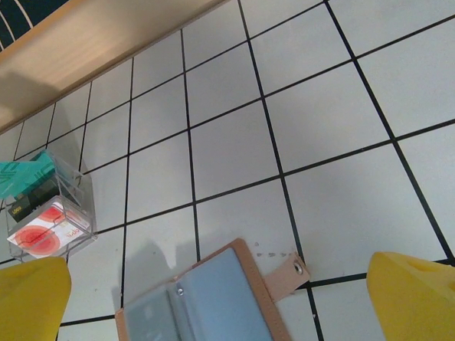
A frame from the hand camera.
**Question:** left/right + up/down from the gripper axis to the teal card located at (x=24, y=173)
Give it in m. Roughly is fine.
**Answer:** Move the gripper 0.23 metres left and 0.11 metres down.

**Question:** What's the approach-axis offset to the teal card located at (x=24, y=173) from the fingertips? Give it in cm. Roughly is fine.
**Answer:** 26 centimetres along the approach axis.

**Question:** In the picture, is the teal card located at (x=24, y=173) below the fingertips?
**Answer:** No.

